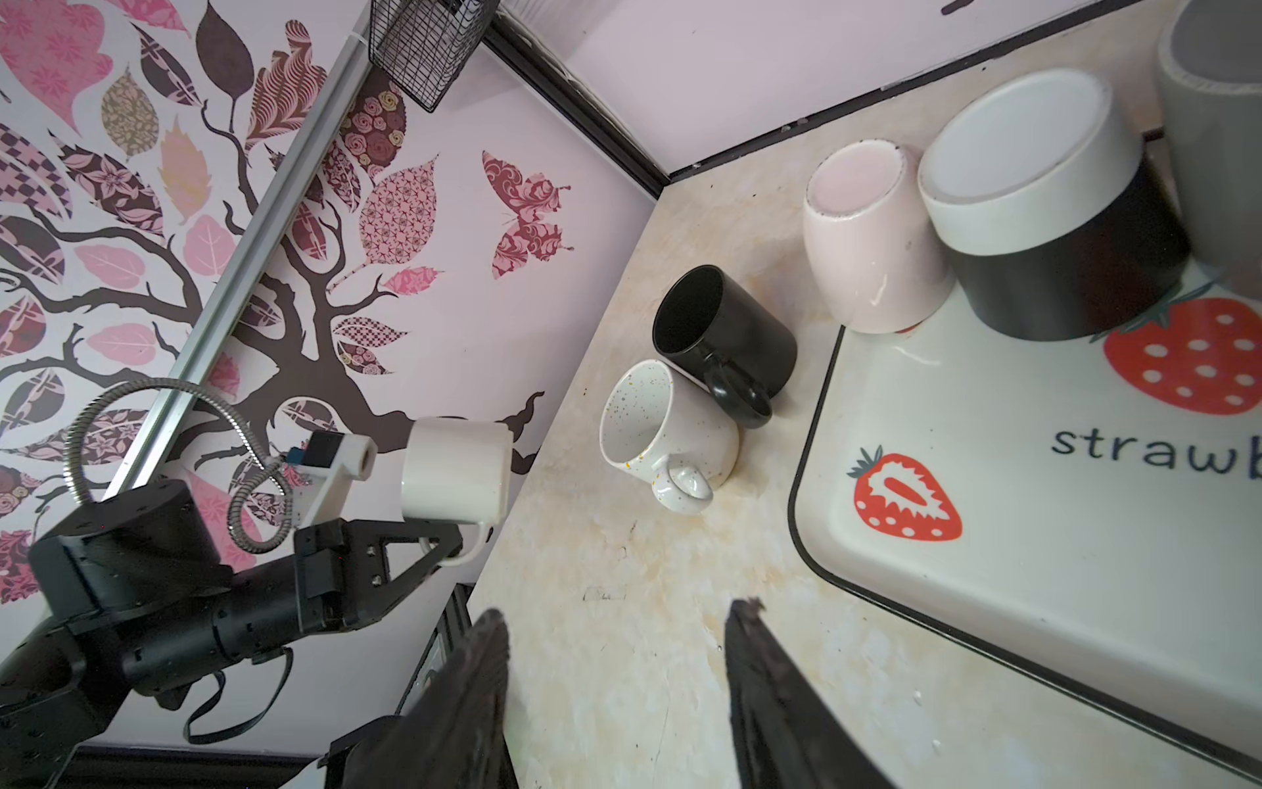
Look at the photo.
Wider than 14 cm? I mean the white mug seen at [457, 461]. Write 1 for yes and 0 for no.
0
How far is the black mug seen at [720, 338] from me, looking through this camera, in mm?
About 332 mm.
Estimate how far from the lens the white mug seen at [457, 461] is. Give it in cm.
About 35.5 cm.
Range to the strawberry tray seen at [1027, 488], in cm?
About 22.2 cm.
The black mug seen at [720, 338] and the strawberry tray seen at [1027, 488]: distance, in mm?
About 187 mm.
